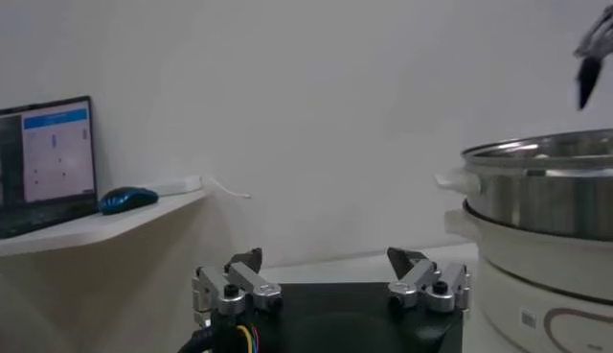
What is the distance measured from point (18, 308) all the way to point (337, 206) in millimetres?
842

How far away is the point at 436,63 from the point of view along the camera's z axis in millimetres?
656

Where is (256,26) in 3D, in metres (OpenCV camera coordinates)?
(-0.108, -0.330, 0.671)

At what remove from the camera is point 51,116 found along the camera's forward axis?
71.5 centimetres

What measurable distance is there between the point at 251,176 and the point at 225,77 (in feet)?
0.730

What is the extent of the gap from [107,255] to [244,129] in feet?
1.489

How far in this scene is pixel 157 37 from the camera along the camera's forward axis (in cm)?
68.9

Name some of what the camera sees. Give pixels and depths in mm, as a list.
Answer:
- steamer (541, 181): 293 mm

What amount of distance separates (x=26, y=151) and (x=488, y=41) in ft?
3.400

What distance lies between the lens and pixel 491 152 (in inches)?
18.41

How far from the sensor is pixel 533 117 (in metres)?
0.654

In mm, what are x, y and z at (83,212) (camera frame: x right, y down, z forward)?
(-389, 54, 547)

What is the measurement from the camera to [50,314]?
2.584 ft

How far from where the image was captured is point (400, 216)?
27.64 inches

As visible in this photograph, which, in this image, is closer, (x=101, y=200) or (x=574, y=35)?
(x=101, y=200)

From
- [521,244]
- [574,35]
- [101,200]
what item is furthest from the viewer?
[574,35]

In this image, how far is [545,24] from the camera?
2.072 ft

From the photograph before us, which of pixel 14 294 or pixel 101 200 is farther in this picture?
pixel 14 294
